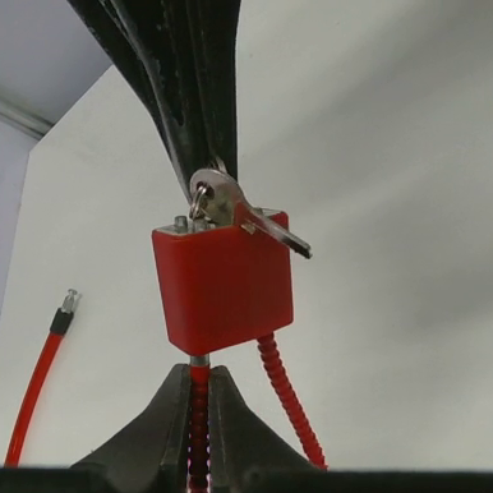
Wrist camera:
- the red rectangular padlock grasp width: 3.3 cm
